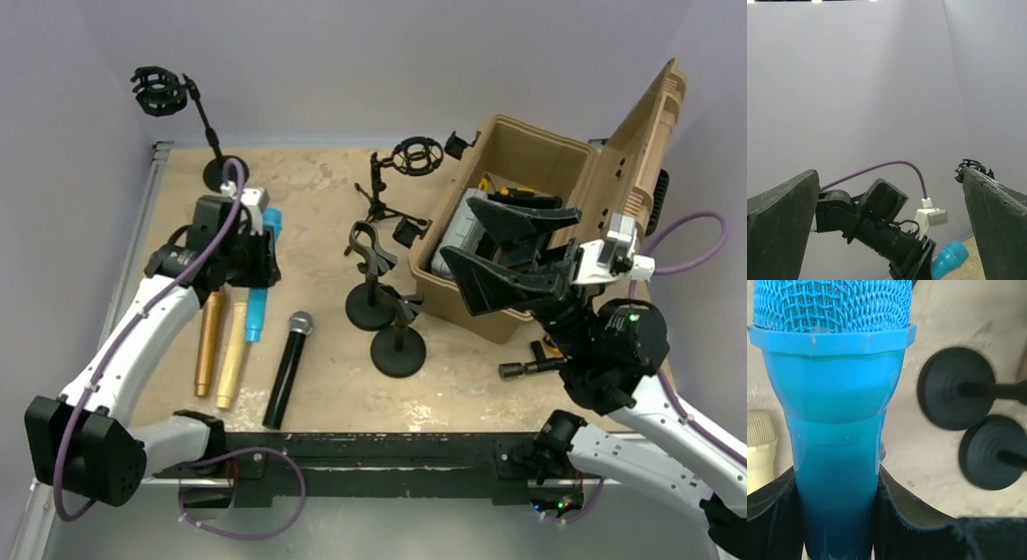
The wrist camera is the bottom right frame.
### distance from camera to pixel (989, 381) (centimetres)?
Pixel (989, 381) sits about 34.8 cm away.

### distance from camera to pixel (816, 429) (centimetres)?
Pixel (816, 429) sits about 8.1 cm away.

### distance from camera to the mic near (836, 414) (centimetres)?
The mic near (836, 414) sits about 7.7 cm away.

